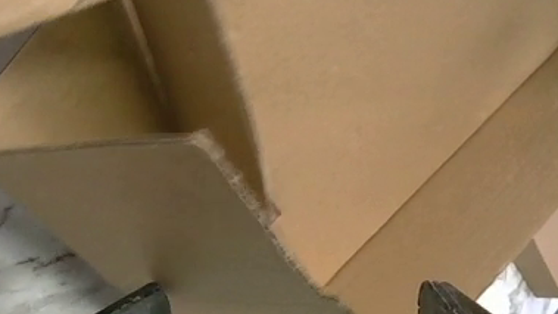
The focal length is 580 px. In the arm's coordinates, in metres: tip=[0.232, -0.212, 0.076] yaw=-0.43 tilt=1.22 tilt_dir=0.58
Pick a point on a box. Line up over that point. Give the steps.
Box: at (318, 89)
Spot straight below the gripper: (124, 286)
Error right in the picture ≈ 0.053 m
Error up in the picture ≈ 0.071 m
Picture right, in the arm's axes = (cos(yaw), sin(yaw)) = (cos(-0.43), sin(-0.43)) = (0.909, -0.417)
Picture up, in the arm's axes = (-sin(yaw), cos(yaw)) = (0.417, 0.909)
Move = error right * picture right + error up * picture up = 0.053 * (0.909, -0.417) + 0.071 * (0.417, 0.909) = (0.078, 0.042) m
Goal = tip + move = (0.232, -0.212) + (0.078, 0.042) = (0.310, -0.170) m
Distance to move = sqrt(0.078^2 + 0.042^2) = 0.089 m
Lined up already (within 0.02 m)? 0.089 >= 0.02, so no
